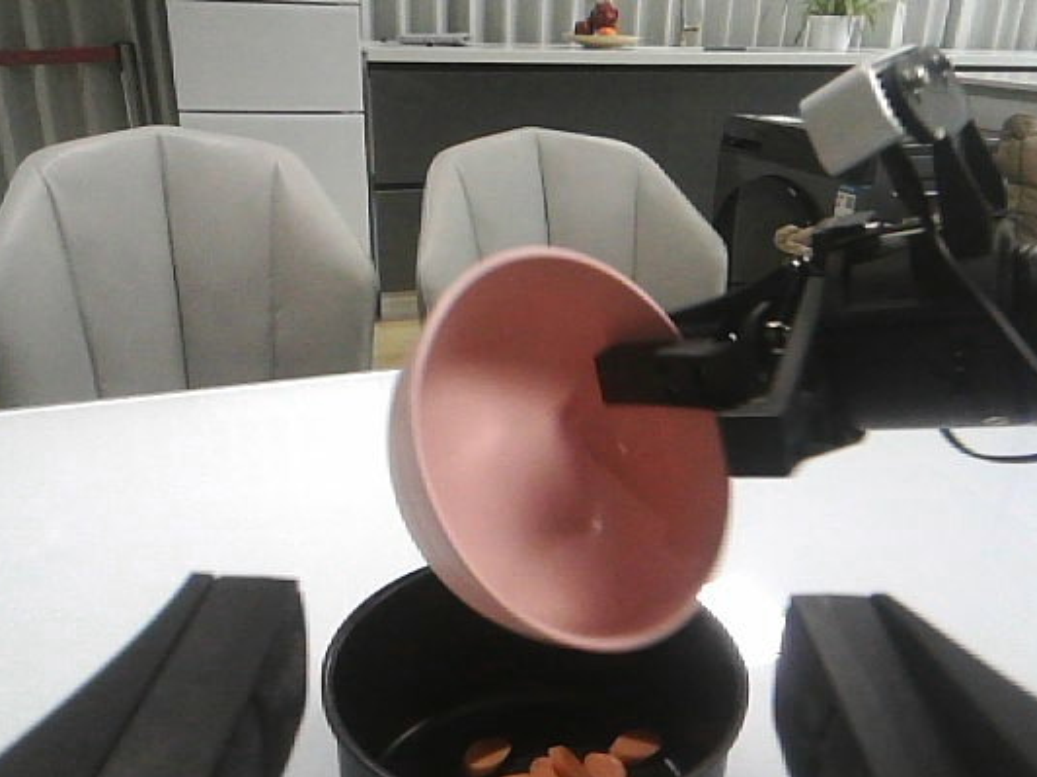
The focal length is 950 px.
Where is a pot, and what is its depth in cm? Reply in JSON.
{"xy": [423, 676], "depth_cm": 45.9}
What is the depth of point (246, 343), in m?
1.253
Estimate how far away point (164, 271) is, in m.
1.216
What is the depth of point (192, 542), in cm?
61.9
